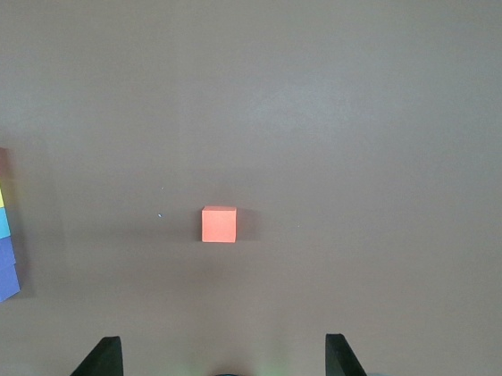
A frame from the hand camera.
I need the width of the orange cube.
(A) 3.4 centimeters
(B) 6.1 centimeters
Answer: B
